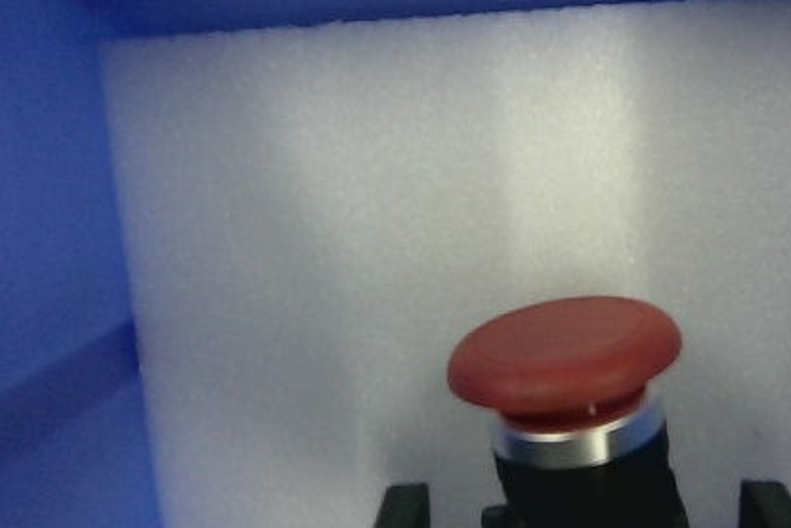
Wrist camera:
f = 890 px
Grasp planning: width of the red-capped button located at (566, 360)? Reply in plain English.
Something like 1.5 inches.

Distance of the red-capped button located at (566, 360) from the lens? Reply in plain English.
It's 5.6 inches away.

